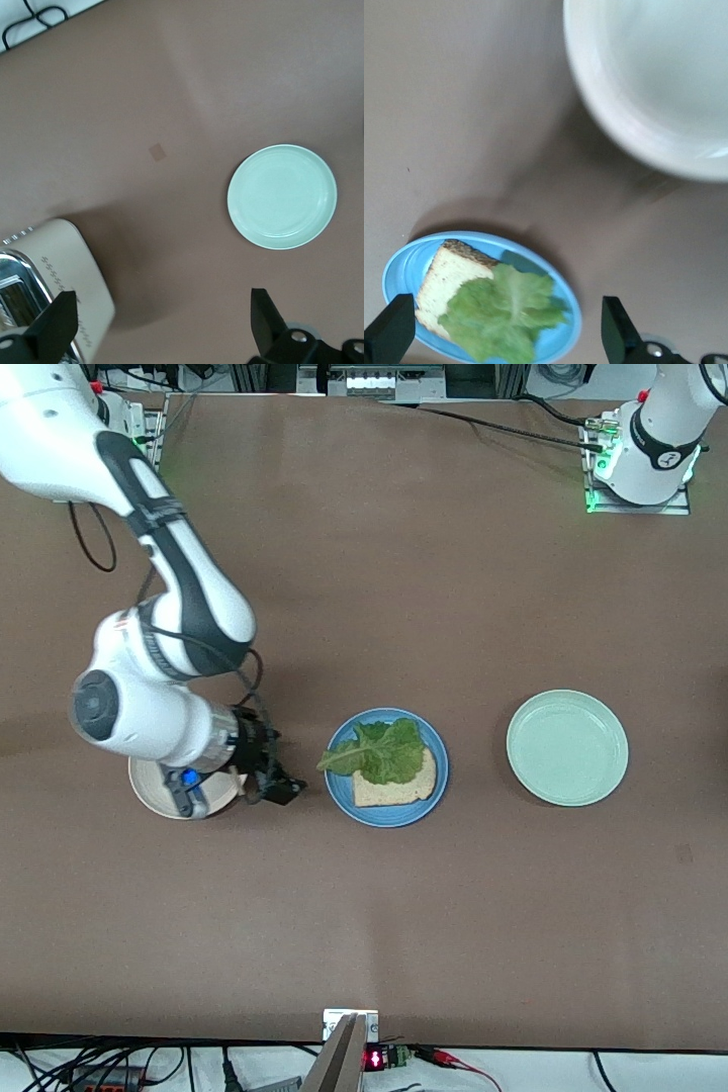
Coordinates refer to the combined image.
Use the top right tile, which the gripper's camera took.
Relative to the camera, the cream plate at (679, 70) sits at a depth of 20 cm.
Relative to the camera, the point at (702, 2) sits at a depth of 18 cm.
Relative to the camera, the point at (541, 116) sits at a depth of 23 cm.
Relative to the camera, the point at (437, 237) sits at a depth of 27 cm.
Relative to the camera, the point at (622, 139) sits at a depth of 21 cm.
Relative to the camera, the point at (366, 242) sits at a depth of 32 cm.
